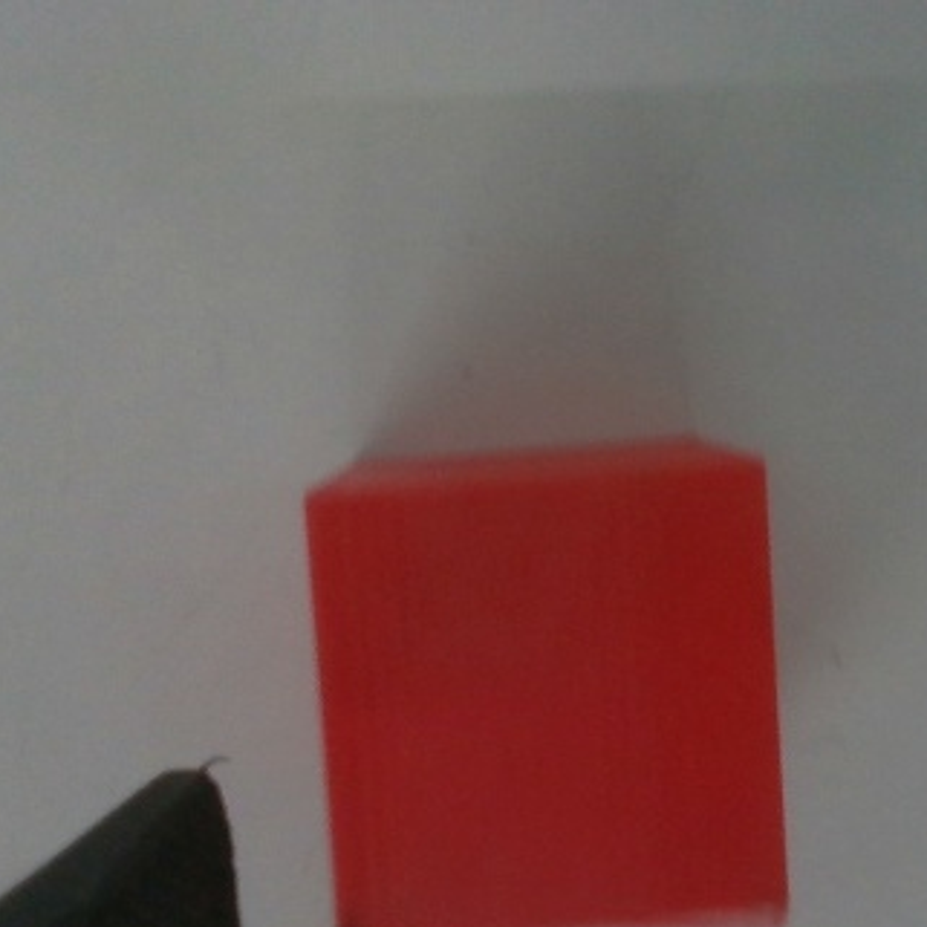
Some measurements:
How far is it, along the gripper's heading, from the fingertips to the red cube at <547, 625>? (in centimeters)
3.1 centimeters
